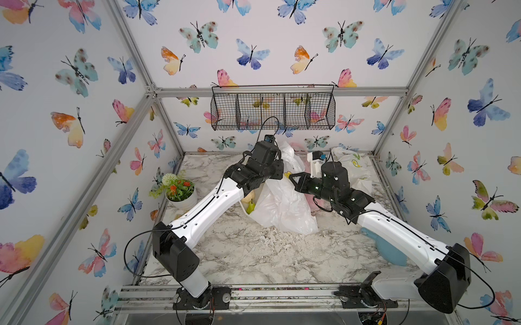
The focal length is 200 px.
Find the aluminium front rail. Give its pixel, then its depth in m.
(292, 297), 0.767 m
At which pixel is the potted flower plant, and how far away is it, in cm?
(180, 194), 85.4 cm
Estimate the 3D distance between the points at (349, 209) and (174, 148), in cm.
102.9
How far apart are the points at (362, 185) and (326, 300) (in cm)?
49.0
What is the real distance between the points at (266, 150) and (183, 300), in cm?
63.8
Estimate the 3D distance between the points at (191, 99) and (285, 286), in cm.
93.7
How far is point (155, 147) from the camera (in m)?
1.018
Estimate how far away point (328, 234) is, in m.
0.917
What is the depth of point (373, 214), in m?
0.509
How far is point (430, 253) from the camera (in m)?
0.424
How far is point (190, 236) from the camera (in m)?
0.432
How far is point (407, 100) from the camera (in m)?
0.976
